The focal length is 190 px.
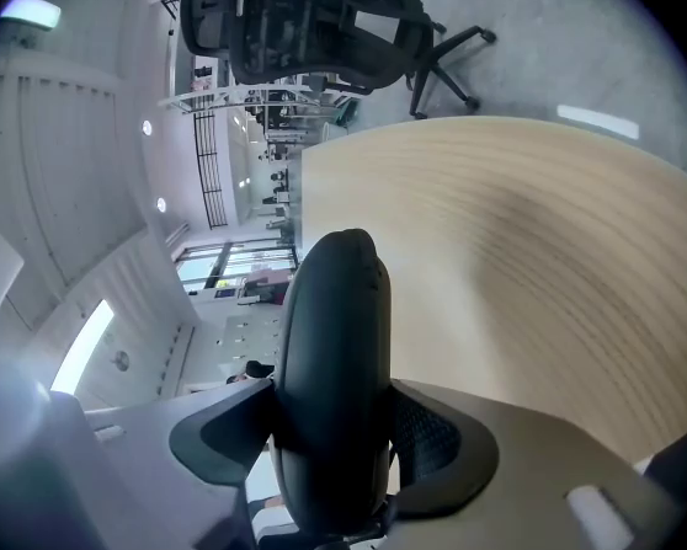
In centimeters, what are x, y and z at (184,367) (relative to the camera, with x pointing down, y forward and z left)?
(130.0, 192.3, 226.6)

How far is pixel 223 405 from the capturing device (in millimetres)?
57

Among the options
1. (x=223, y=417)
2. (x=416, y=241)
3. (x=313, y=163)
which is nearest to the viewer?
(x=223, y=417)

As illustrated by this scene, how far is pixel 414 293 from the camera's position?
18.2 centimetres

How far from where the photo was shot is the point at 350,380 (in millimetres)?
79

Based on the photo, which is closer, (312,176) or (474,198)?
(474,198)

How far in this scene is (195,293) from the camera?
3232mm

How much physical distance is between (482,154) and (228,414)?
0.639 feet

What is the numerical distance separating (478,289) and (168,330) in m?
3.427

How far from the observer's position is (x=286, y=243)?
579.6 cm

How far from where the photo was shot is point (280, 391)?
8.1 cm

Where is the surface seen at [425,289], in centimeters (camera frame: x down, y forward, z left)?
(1.3, 16.6, -7.6)

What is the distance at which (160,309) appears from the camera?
195.3 centimetres

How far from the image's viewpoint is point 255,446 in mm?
67

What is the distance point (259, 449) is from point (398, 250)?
206 millimetres

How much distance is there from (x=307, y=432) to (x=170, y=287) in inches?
130.11

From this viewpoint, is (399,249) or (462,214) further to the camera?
(399,249)

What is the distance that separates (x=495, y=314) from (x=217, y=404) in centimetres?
16.0

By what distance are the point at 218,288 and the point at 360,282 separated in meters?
4.311

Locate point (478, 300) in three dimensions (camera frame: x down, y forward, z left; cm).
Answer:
(1.7, 11.4, -9.4)

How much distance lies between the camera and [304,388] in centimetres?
7.8

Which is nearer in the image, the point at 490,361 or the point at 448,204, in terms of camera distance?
the point at 490,361

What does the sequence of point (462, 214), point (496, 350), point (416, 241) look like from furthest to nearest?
1. point (416, 241)
2. point (462, 214)
3. point (496, 350)
